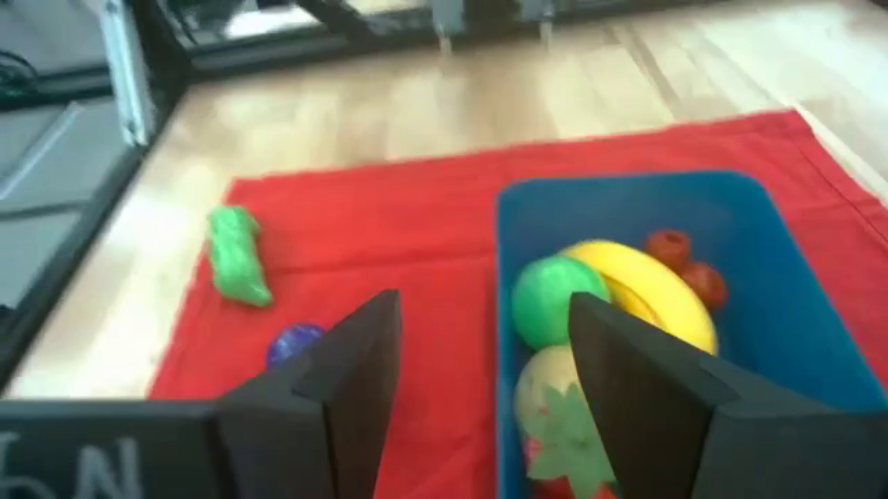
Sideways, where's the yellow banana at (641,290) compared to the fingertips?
About 0.087 metres to the right, I think.

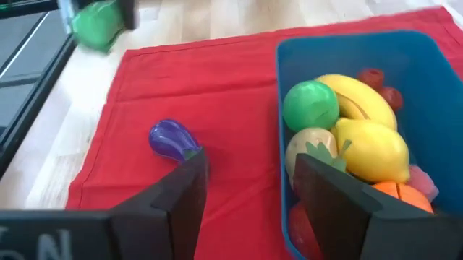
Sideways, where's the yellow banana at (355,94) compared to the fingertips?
About 0.101 metres to the right, I think.

